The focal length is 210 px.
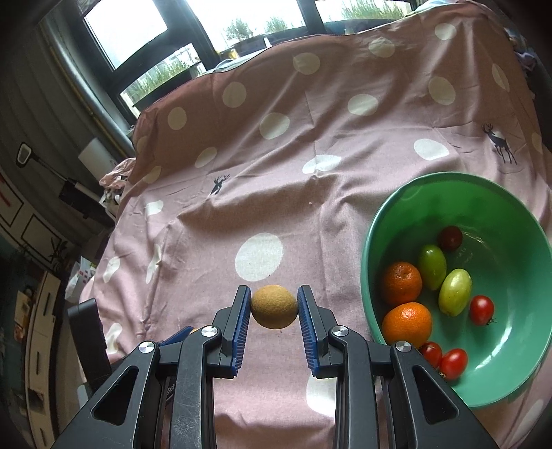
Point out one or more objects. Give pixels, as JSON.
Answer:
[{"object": "green bowl", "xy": [511, 214]}]

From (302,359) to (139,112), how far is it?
5.156 feet

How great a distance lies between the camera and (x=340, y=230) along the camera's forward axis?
8.71 inches

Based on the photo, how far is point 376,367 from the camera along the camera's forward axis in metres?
0.063

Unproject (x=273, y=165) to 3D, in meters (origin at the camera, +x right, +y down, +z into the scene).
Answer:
(-0.003, -0.127, 0.363)

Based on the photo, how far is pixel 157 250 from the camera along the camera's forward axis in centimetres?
30.6

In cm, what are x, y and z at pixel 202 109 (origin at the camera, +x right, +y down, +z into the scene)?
(-19.8, -34.7, 48.1)

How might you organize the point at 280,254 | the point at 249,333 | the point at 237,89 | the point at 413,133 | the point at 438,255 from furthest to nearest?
the point at 237,89, the point at 413,133, the point at 280,254, the point at 249,333, the point at 438,255

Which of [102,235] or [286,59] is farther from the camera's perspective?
[102,235]

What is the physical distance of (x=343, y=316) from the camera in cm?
17.4

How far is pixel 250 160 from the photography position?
0.417 m

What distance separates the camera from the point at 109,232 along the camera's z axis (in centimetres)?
137.5

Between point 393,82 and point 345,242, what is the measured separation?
16.41 inches

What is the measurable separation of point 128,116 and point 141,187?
954 millimetres

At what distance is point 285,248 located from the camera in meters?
0.269

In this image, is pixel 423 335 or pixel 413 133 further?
pixel 413 133

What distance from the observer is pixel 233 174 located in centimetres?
41.2

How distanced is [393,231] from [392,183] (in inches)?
3.72
